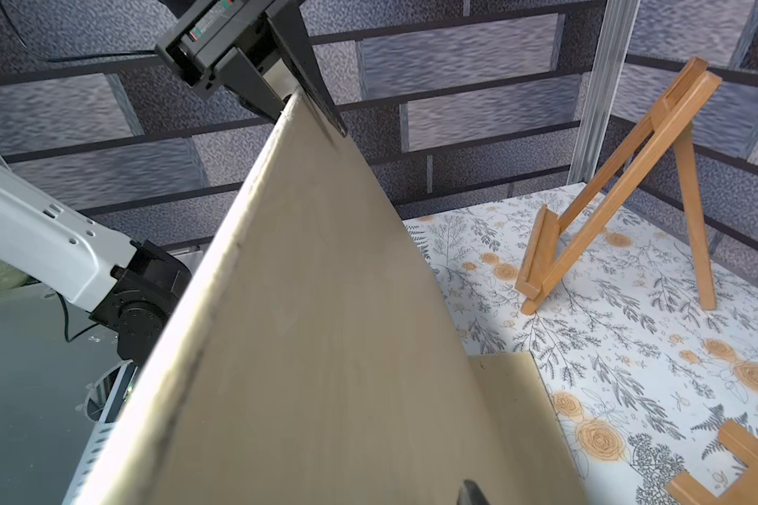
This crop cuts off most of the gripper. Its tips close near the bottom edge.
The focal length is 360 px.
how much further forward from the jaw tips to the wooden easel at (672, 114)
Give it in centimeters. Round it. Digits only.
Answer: 30
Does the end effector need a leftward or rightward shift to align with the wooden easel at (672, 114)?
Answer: right
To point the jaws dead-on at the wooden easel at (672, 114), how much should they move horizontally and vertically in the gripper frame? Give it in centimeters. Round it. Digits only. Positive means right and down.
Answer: (26, -8)
